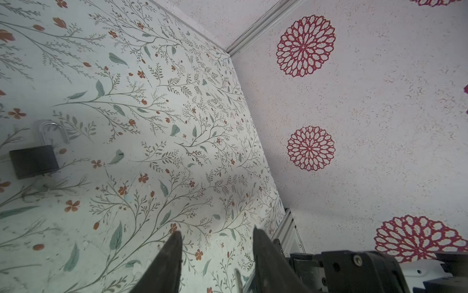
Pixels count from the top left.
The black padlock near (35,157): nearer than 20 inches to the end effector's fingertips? yes
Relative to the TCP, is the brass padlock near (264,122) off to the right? I'd need a view that shows the brass padlock, and this one doesn't.
